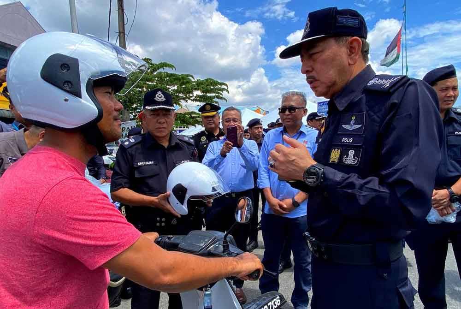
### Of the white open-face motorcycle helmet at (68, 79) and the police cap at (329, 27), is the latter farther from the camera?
yes

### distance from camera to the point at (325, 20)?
1.076 metres, roughly.

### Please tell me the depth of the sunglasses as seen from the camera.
About 2.031 metres.

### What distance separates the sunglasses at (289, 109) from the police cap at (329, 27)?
I get 0.969 metres.

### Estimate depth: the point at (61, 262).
Maybe 0.766 metres.

